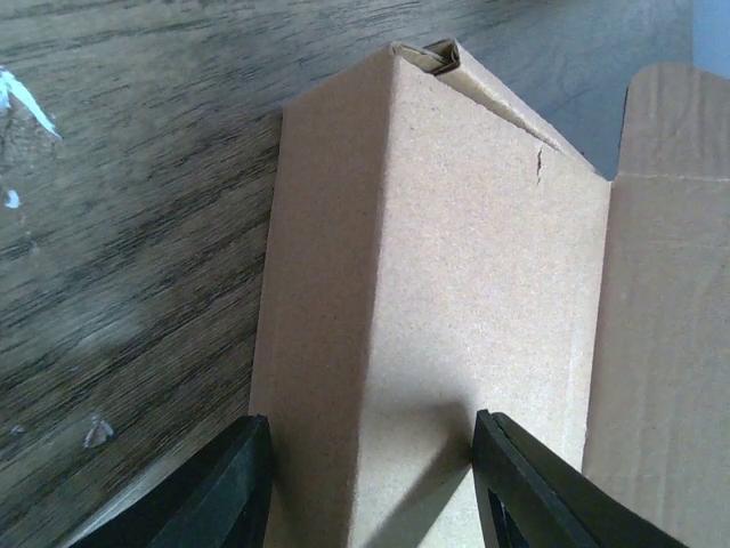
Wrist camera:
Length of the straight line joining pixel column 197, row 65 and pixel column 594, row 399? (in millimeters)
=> Roughly 145 millimeters.
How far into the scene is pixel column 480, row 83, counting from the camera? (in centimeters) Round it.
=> Roughly 9 centimeters.
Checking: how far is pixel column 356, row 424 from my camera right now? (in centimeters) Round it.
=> Roughly 7 centimeters.
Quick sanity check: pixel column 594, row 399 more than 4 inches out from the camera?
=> Yes.
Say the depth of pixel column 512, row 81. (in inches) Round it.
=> Roughly 8 inches.
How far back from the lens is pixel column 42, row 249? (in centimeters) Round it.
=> Roughly 8 centimeters.
